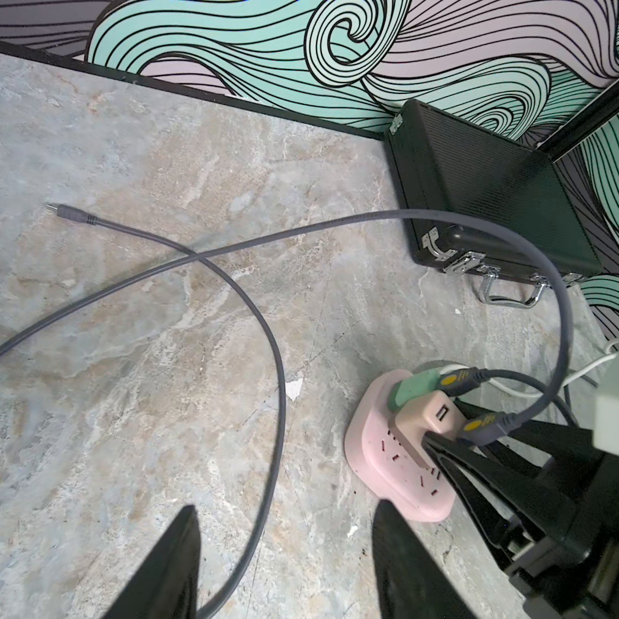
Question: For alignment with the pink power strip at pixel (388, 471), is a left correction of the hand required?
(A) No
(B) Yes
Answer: A

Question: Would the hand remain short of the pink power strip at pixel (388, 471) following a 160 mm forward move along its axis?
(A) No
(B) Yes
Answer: A

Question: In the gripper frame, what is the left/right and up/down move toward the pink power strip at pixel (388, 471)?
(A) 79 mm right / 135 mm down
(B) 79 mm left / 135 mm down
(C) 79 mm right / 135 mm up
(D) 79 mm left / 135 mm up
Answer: A

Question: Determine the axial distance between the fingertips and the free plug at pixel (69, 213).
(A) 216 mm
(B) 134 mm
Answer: A

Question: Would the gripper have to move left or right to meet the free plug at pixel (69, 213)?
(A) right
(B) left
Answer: B

